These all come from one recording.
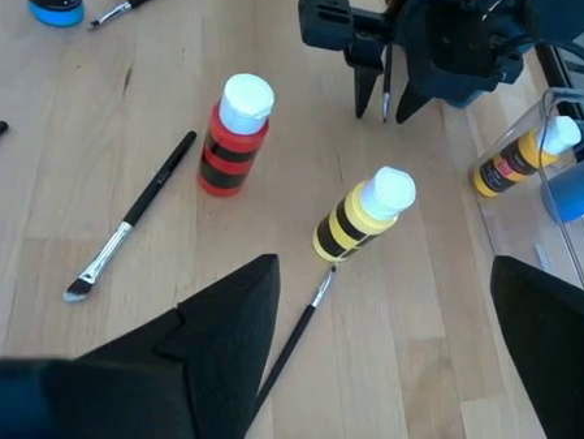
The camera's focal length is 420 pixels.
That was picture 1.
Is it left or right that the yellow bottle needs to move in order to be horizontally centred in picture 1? left
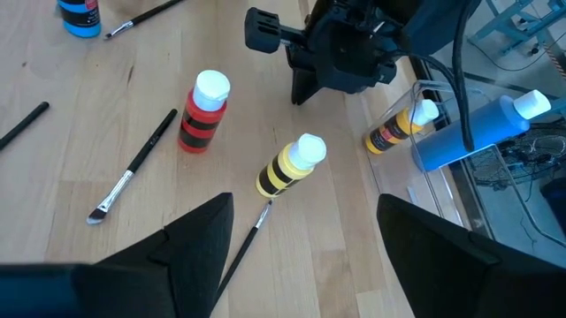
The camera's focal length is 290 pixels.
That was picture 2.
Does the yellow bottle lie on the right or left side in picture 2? right
